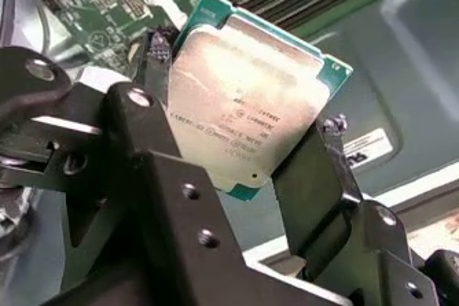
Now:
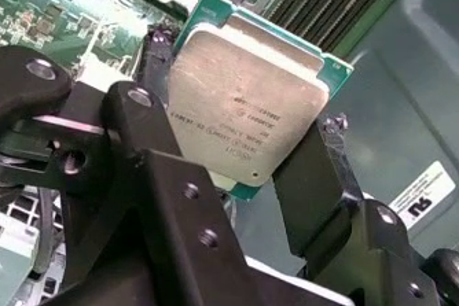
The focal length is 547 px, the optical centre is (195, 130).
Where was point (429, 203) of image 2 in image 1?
[365, 158]
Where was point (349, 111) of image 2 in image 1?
hidden
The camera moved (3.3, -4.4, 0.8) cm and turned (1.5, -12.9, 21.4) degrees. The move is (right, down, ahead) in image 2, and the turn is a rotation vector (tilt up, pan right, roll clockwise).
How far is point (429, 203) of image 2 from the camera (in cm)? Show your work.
Same point in image 1: (365, 158)
Lens distortion: small
Corrected for the turn = (365, 158) rotated by (-1.5, 12.9, -21.4) degrees = (511, 81)
Parallax in y = 81 − 203 = -122 px
Pixels from centre = 81 − 130 = -49 px
Depth = (focal length × move down − pixels from centre × move ahead) ÷ parallax = (547 × (-4.4) − (-49) × 0.8) ÷ (-122) = (-2406.8 − (-39.2)) ÷ (-122) = -2367.6 ÷ (-122) = 19.4 cm
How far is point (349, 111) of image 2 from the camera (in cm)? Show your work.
Same point in image 1: hidden, so can't triangulate
Estimated depth ≈ 26.5 cm
